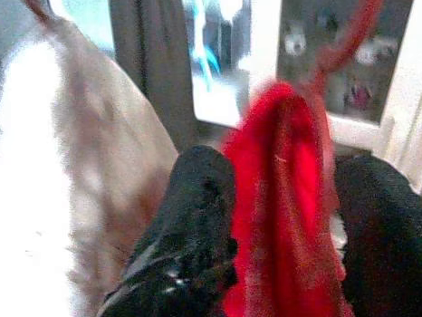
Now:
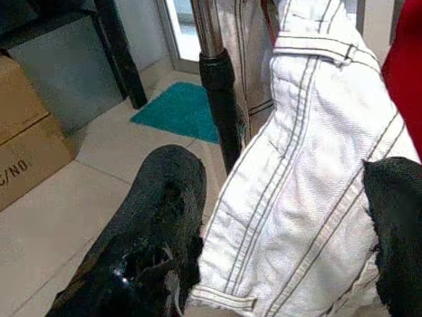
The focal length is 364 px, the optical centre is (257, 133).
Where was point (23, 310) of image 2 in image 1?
out of view
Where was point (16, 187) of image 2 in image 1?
out of view
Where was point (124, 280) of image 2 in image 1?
on the gripper
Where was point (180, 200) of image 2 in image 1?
on the gripper
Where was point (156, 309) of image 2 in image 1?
on the gripper
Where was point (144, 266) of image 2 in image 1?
on the gripper
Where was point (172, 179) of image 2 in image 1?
on the gripper
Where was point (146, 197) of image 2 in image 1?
on the gripper
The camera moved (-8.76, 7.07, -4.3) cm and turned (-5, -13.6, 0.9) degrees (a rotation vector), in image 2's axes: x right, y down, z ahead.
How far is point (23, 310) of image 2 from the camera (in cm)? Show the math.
Match in image 1: out of view, so can't triangulate
Depth by eye ≈ 93.2 cm
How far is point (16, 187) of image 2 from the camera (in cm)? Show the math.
Match in image 1: out of view, so can't triangulate
Depth by eye ≈ 124.0 cm
